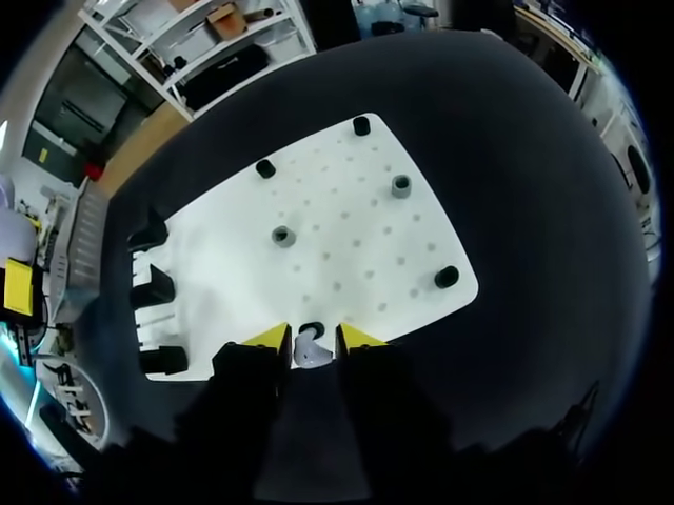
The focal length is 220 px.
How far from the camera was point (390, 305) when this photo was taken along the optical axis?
11.8 centimetres

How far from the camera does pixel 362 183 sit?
143 mm

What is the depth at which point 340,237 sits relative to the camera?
136mm

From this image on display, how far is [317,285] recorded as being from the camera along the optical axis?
0.432ft

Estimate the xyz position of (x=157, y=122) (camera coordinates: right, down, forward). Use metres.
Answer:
(-2.175, -1.628, 1.987)

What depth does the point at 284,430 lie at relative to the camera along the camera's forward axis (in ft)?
0.372

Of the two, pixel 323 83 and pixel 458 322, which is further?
pixel 323 83

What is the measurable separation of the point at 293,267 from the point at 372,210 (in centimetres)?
6.1

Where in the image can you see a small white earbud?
(306, 348)

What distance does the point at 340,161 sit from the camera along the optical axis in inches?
6.00

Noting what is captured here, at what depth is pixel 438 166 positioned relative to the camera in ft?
0.449

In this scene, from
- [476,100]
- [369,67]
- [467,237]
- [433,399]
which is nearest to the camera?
[433,399]

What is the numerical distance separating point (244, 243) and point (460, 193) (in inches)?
6.12

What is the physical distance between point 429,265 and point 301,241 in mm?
80

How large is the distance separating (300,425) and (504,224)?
0.192 meters

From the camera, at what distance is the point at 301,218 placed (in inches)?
5.80

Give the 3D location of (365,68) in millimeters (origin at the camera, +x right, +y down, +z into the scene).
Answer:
(49, -200, 190)

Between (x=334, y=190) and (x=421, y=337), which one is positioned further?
(x=334, y=190)
